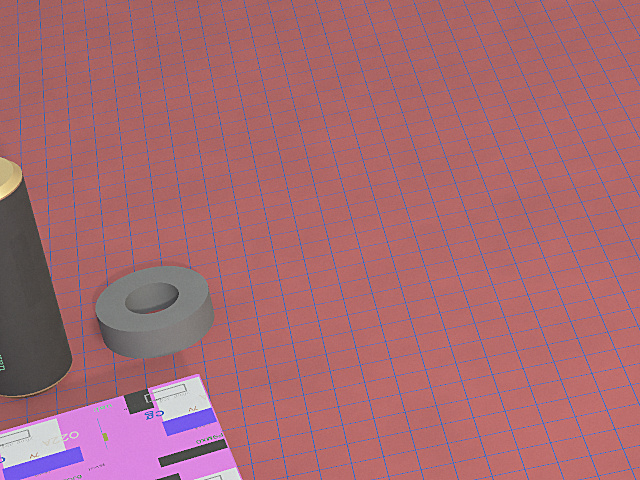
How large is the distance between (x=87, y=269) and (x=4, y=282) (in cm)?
15.4

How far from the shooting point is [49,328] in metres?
1.23

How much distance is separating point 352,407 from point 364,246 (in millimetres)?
161

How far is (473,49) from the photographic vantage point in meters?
1.51

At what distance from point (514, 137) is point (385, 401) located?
27.9cm

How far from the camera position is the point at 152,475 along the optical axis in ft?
3.51

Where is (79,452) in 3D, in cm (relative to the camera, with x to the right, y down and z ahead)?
(-12.0, 10.6, 109.5)

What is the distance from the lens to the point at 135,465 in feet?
3.54

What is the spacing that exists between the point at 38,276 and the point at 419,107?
346 millimetres

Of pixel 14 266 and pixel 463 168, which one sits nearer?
pixel 14 266

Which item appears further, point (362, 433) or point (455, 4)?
point (455, 4)

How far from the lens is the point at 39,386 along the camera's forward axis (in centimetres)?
123.9

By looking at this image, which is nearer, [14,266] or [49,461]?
[49,461]

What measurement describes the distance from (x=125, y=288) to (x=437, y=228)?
0.631ft

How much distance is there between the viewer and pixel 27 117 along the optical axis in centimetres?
153.5

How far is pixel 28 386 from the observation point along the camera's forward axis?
1.24 metres

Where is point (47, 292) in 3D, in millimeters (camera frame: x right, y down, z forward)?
(-152, 29, 1224)

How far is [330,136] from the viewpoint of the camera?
56.81 inches

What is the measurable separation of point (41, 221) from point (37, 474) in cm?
35.2

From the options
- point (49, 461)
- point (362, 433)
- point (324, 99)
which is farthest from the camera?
point (324, 99)

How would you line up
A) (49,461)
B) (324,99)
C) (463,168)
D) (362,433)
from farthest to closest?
(324,99) > (463,168) > (362,433) > (49,461)

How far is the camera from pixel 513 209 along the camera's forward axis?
1331mm

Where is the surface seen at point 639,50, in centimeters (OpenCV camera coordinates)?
(21.5, -12.7, 147.5)
